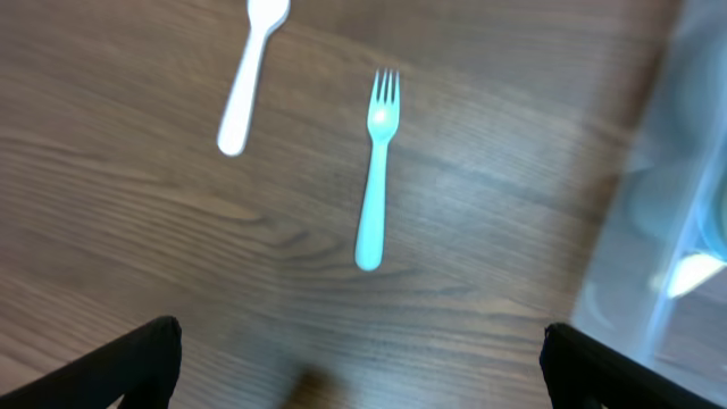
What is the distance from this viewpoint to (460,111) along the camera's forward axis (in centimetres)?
30.2

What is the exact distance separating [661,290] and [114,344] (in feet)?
1.191

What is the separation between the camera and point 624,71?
11.60 inches

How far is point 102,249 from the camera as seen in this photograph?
32.0cm

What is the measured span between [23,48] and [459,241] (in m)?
0.417

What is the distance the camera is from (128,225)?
318mm

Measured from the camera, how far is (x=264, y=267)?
0.311 m

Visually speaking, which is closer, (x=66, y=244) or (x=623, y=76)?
(x=623, y=76)

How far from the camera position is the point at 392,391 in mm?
304

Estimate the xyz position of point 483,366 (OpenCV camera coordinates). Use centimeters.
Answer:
(9.7, 13.1, 30.0)

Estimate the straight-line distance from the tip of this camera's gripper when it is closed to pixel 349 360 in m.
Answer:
0.232

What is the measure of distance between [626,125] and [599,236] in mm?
92

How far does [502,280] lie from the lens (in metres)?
0.299

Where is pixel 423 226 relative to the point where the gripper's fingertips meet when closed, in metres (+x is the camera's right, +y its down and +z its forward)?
(0.049, -0.016, 0.208)

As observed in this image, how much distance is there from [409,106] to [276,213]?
0.466 feet

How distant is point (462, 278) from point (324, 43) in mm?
227

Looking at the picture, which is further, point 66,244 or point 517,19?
point 66,244

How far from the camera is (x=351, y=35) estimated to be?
1.010 feet

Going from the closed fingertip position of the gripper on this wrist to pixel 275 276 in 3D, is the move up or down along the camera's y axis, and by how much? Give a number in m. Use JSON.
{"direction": "down", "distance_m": 0.026}

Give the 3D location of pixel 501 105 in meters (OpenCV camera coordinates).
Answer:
(0.111, -0.082, 0.300)

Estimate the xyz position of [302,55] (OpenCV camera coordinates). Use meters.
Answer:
(-0.053, -0.127, 0.310)

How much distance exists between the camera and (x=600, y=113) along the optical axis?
29.6 centimetres

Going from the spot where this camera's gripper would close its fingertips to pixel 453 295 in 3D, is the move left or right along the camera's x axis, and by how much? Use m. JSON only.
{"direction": "right", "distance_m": 0.073}

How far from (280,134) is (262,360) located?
0.191 m
